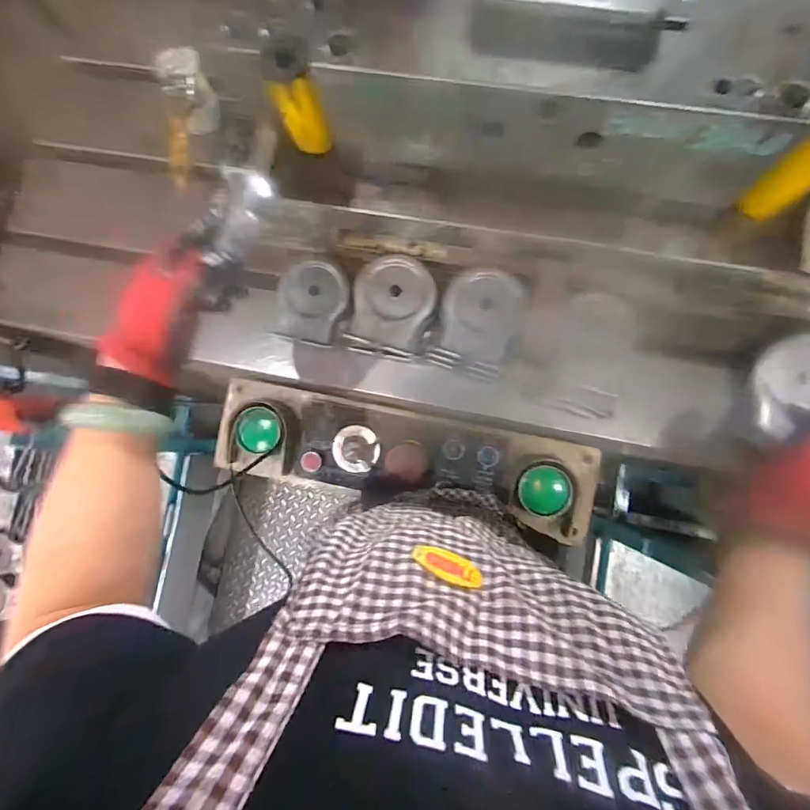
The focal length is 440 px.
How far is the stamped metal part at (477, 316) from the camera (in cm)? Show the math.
Endpoints: (493, 268), (465, 370)
Real size ~ 13.4 cm
Size in the image = sqrt((493 - 465)**2 + (370 - 268)**2) = 106 px
Distance from the camera = focal length * real size / size in the image = 440 * 13.4 / 106 = 55.6 cm
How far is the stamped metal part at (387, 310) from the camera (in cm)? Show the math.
Endpoints: (394, 254), (394, 353)
Real size ~ 12.7 cm
Size in the image = 353 - 254 = 99 px
Distance from the camera = focal length * real size / size in the image = 440 * 12.7 / 99 = 56.4 cm
